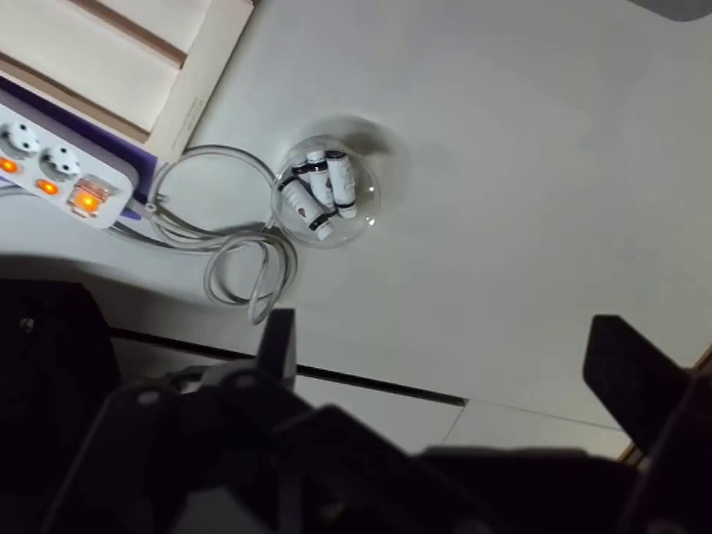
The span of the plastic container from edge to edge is 0.127 m.
